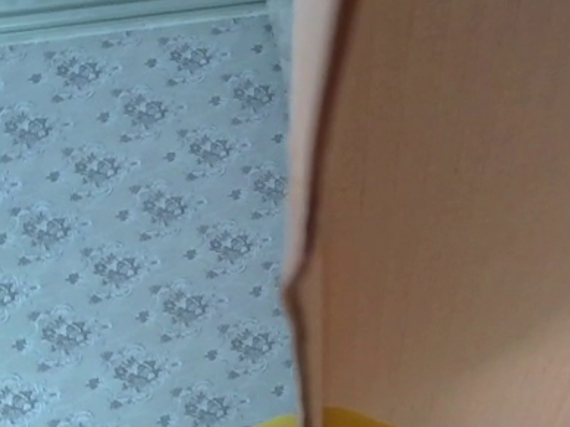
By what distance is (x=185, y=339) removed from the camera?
640 mm

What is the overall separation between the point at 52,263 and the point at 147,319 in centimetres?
11.9

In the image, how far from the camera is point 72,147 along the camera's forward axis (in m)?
0.654

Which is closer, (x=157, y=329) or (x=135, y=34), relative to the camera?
(x=157, y=329)

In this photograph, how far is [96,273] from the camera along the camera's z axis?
2.087ft

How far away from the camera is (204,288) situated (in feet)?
2.140

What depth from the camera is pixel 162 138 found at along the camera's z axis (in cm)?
67.3

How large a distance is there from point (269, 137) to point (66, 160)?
9.14 inches

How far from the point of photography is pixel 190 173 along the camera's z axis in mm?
671

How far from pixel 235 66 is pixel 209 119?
0.075 m

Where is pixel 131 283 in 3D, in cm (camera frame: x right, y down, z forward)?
(-17.0, 7.8, 64.0)

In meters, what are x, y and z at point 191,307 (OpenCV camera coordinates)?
(-0.104, 0.106, 0.646)

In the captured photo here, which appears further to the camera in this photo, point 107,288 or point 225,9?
point 225,9

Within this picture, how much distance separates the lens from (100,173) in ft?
2.148

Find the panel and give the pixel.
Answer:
[525,163]

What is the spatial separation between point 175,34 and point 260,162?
0.607 ft

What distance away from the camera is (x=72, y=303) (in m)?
0.627
